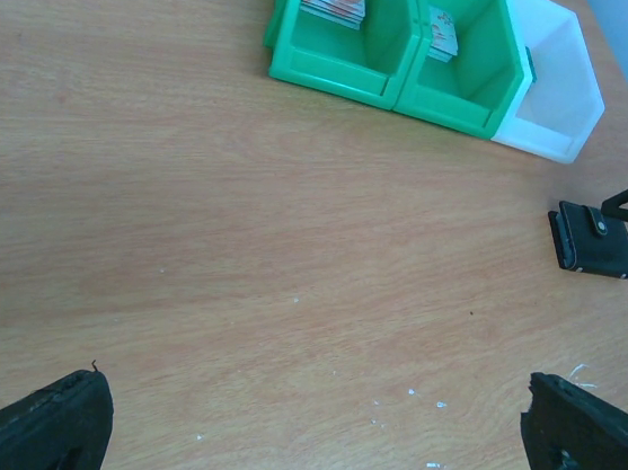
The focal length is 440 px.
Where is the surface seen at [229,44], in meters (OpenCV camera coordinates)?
(-0.075, -0.170, 0.394)

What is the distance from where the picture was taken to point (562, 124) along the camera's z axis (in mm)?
504

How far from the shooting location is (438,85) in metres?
0.49

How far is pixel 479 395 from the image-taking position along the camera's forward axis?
37.3 centimetres

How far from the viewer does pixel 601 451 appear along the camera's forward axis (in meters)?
0.07

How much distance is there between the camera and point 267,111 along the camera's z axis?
386 millimetres

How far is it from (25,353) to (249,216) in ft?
0.56

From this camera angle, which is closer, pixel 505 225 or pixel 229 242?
pixel 229 242

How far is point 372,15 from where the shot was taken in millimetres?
451

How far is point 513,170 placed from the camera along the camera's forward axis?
1.633 ft

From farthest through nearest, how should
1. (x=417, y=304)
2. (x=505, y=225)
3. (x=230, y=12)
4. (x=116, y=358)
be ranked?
(x=505, y=225), (x=230, y=12), (x=417, y=304), (x=116, y=358)

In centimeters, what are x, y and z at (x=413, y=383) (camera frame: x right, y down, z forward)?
(7.9, 11.9, 35.1)

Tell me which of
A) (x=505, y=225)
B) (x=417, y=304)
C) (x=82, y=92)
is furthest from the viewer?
(x=505, y=225)

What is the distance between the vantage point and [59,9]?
1.112ft

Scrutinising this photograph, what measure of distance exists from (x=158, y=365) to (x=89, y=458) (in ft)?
0.67

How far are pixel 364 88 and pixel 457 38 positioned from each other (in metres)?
0.19

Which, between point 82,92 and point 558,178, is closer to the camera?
point 82,92

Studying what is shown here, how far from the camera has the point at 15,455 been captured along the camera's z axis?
6.6 cm

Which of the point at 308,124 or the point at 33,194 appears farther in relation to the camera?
the point at 308,124

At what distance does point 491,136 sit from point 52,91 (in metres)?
0.40

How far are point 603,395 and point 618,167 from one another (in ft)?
1.06

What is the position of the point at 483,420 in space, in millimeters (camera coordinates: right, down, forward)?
(142, 156, 365)

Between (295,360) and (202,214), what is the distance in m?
0.13
